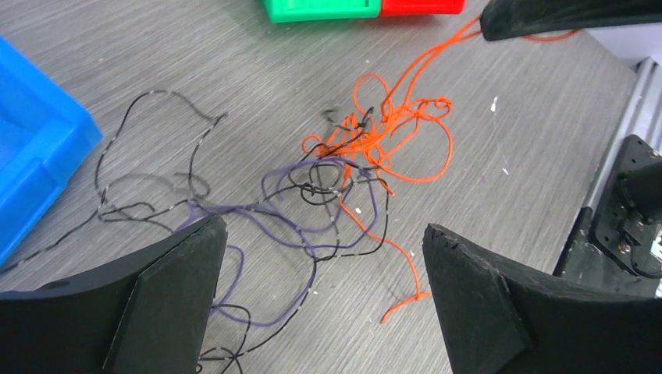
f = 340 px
State whether the blue bin at (49, 130) appears left or right of the gripper. Answer: left
How far away along the pointing direction is the blue bin at (49, 130) from the gripper fingertips? Answer: 72mm
